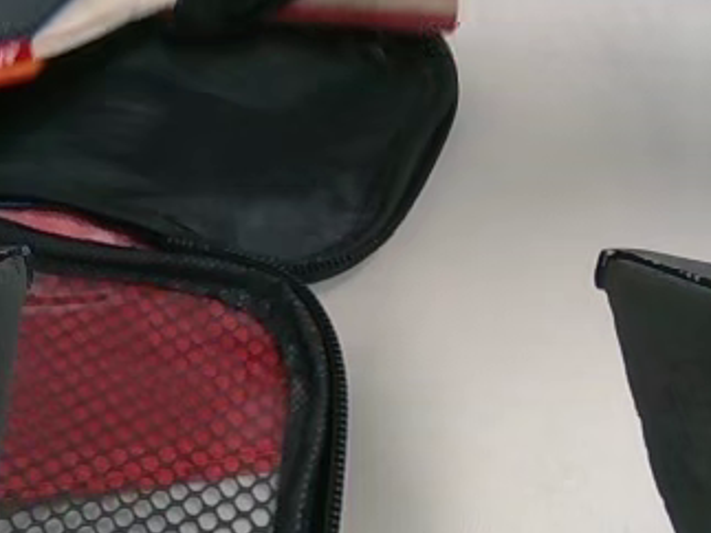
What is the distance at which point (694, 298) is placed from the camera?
90 mm

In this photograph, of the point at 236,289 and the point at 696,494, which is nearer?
the point at 696,494

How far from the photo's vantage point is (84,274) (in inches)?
7.70

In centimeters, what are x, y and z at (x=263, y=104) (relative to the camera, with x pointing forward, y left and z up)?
(24.7, 2.7, 4.7)

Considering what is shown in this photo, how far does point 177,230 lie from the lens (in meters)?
0.210

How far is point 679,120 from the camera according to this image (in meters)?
0.254

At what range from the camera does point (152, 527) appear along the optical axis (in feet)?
0.531

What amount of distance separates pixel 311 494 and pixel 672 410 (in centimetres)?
8.7

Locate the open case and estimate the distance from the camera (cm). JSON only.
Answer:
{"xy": [179, 144], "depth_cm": 23.6}

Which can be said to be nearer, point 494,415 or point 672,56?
point 494,415

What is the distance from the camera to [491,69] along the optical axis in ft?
0.880

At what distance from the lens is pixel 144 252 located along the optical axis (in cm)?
19.6

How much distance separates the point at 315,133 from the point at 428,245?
0.047 m

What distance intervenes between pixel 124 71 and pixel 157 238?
0.235 ft

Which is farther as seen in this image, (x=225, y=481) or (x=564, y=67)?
(x=564, y=67)

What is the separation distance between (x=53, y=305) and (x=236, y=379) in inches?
1.79

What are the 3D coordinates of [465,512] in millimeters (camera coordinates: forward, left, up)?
(175, -21, -47)

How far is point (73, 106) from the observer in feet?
0.793
